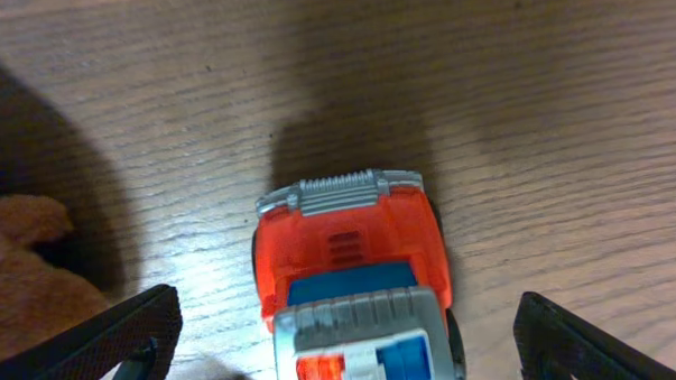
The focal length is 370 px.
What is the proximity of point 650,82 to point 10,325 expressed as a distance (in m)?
0.226

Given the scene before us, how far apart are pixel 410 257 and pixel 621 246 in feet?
0.339

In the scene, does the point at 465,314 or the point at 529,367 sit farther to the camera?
the point at 465,314

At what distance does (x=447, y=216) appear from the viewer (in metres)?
0.141

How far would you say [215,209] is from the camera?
141mm

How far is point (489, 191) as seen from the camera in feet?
0.454

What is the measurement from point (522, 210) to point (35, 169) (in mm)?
188

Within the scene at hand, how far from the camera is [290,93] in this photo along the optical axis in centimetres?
13.1

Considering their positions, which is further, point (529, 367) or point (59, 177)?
point (59, 177)

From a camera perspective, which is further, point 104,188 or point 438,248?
point 104,188

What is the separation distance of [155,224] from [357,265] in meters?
0.089

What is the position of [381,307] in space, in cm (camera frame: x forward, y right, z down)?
(8.2, 1.0, 2.6)

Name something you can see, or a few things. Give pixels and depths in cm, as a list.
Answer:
- red truck (351,266): 9.8 cm
- brown plush toy (31,277): 11.9 cm

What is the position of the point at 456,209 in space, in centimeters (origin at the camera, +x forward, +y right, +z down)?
(14.0, 4.6, 0.7)

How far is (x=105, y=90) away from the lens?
13.1 cm

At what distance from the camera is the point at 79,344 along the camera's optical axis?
0.063m

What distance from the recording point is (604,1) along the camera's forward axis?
12.3 centimetres

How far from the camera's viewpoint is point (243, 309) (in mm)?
151
